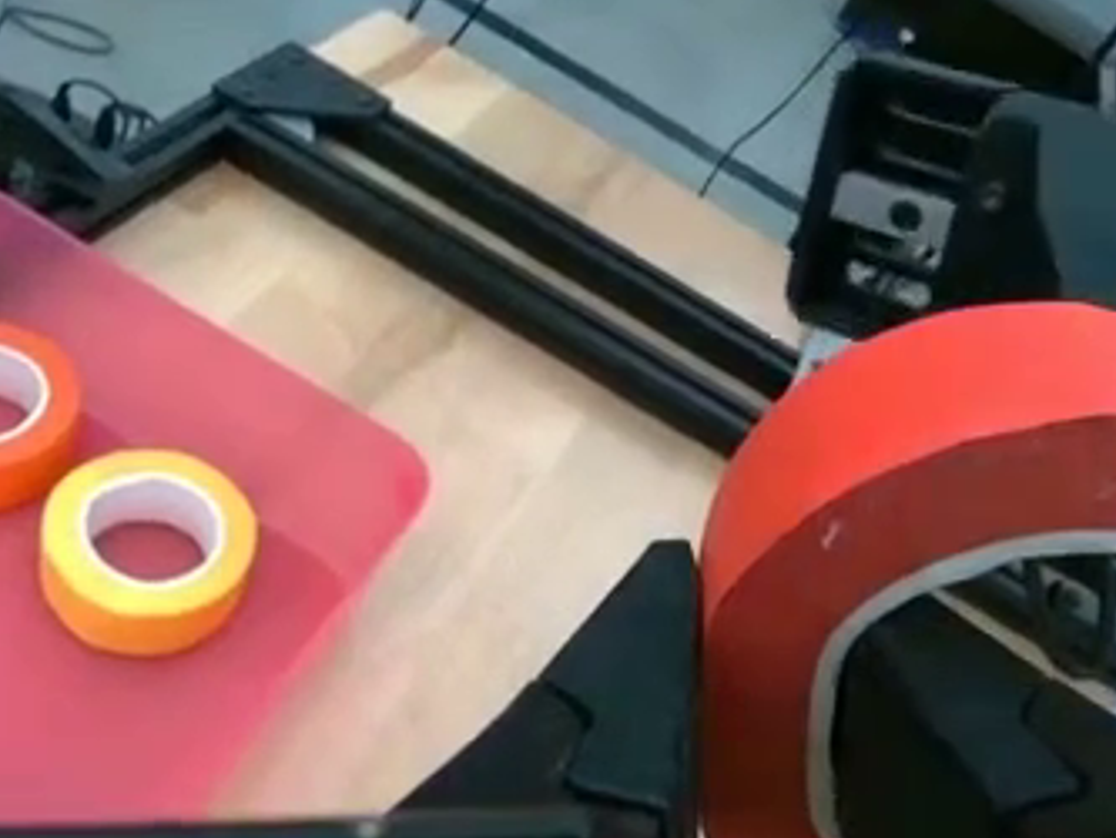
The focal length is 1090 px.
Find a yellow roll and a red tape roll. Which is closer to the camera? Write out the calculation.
Yellow roll: at (135, 615), depth ≈ 31.6 cm
Red tape roll: at (1027, 430), depth ≈ 8.0 cm
Compare the depths: 8.0 < 31.6
Closer: red tape roll
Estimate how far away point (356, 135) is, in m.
0.519
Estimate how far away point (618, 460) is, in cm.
46.7
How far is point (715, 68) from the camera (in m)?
2.485
